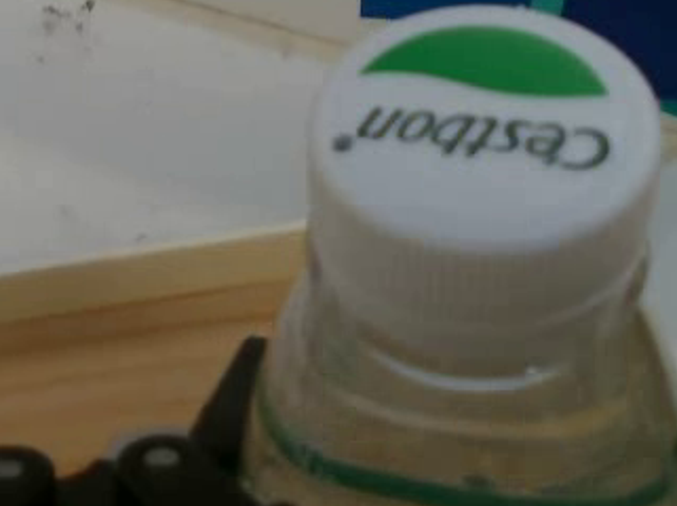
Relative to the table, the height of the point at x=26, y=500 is 16.2 centimetres.
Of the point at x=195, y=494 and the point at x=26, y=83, the point at x=26, y=83 is lower.
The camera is 28.4 centimetres above the table.
